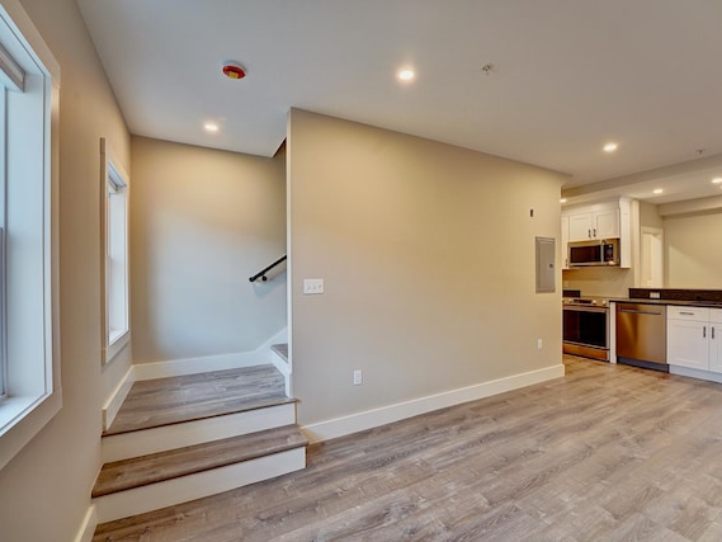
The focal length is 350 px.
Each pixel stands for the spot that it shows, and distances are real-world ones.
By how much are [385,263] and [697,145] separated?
349 cm

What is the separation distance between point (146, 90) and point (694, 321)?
20.7 feet

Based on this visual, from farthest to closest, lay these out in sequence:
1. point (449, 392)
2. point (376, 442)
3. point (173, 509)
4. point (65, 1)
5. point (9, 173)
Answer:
1. point (449, 392)
2. point (376, 442)
3. point (173, 509)
4. point (65, 1)
5. point (9, 173)

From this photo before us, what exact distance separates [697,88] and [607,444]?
275 centimetres

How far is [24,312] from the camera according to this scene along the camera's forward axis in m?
1.37

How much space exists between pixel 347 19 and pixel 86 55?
1.44 m

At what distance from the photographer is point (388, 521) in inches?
76.6

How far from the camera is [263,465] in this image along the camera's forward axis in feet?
7.83

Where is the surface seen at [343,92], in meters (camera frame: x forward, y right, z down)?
(2.57, -0.12, -1.31)

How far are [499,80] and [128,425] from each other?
3.44m

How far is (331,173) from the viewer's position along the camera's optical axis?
9.68 ft

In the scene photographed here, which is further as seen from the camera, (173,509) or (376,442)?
(376,442)

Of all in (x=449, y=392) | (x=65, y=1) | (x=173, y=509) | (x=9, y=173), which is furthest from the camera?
(x=449, y=392)

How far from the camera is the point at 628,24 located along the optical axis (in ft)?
5.99

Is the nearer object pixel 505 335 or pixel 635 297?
pixel 505 335

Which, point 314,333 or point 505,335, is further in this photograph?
point 505,335

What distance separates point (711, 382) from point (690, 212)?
3.31 m

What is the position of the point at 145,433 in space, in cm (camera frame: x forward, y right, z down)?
(238, -142, 107)

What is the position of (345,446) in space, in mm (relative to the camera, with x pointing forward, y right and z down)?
(2783, -114, 1391)

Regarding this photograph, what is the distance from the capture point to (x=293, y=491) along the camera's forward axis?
2.25 meters

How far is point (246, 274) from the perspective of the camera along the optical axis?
3.96 m

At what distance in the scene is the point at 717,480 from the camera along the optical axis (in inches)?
85.1

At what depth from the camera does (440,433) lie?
2940 millimetres
